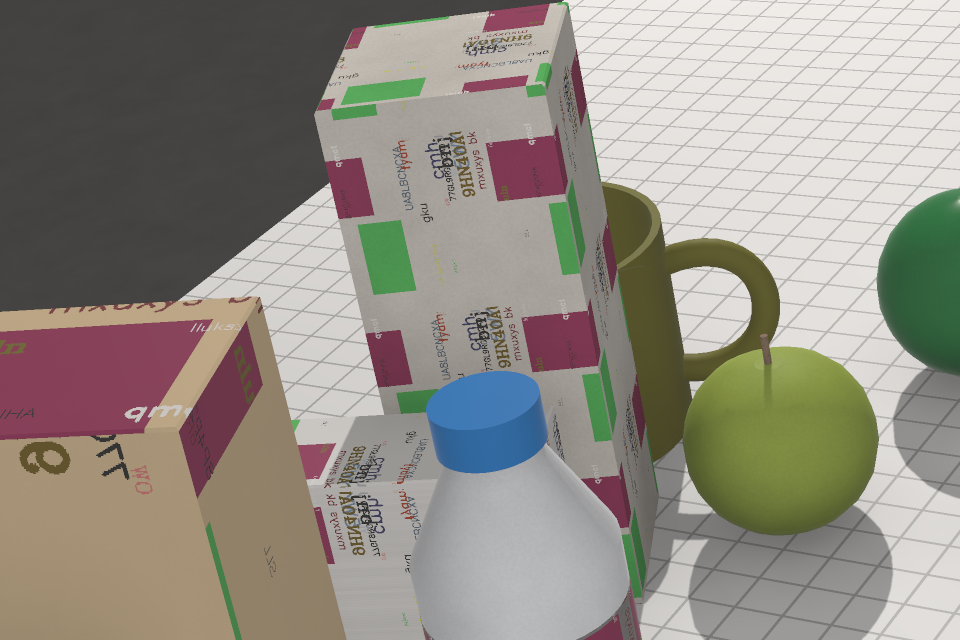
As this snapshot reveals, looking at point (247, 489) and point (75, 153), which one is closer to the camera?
point (247, 489)

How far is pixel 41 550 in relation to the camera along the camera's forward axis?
62.9 cm

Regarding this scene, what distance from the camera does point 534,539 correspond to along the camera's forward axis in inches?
28.07

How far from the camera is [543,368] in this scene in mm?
854

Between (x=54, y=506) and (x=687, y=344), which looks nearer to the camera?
(x=54, y=506)

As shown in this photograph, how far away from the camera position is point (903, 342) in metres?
0.965

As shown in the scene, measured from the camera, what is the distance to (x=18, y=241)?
3.137m

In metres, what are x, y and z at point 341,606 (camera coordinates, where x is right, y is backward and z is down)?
(-0.042, -0.845, 0.088)

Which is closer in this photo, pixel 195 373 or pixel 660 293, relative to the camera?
pixel 195 373

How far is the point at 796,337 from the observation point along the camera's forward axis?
40.53 inches

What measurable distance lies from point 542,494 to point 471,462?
0.021m

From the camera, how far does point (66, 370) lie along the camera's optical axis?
2.097 ft

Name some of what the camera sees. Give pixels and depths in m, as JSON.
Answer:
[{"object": "bottle", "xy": [514, 527], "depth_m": 0.712}]

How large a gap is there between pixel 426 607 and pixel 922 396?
0.303 meters

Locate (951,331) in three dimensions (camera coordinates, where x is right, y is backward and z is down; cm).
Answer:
(16.1, -94.5, 0.4)

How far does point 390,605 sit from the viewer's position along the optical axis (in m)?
0.841

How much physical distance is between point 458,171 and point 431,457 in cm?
8.6

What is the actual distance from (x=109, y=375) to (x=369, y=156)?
0.690ft
